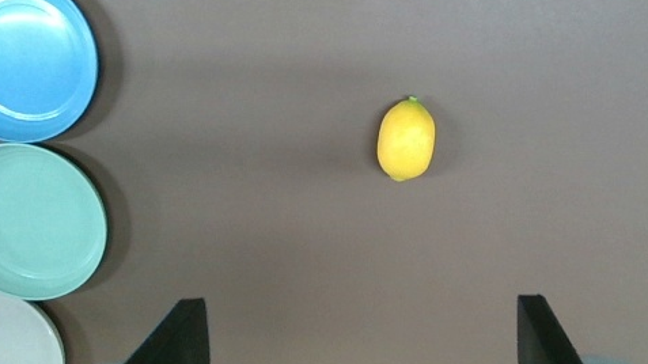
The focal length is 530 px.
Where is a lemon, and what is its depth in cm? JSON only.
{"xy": [405, 140], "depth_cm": 55.0}
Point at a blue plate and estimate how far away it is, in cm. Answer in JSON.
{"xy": [29, 48], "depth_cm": 59.3}
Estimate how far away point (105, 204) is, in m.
0.639
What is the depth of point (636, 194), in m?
0.606
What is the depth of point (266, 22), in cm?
58.8
